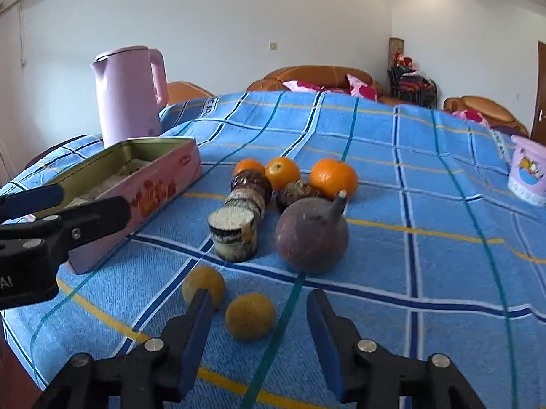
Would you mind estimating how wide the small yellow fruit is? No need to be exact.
~3 cm
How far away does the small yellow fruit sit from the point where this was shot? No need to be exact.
~13 cm
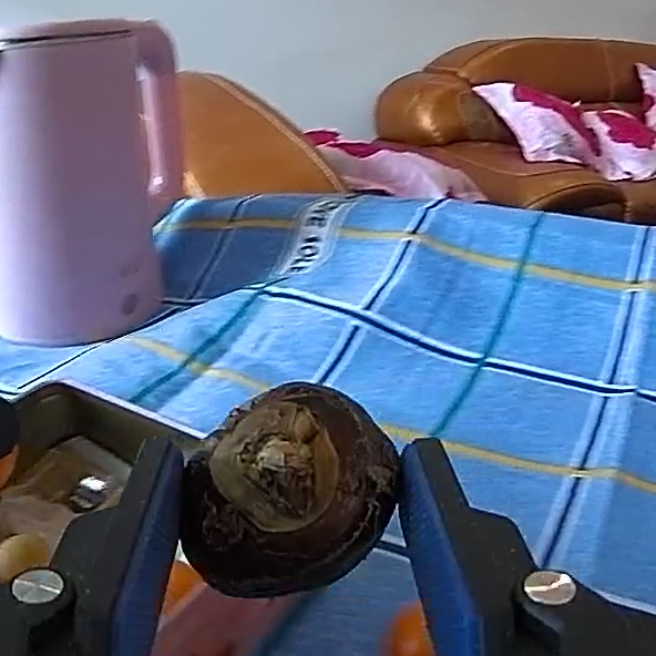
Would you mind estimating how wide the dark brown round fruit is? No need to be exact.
~4 cm
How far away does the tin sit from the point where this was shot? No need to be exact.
~31 cm
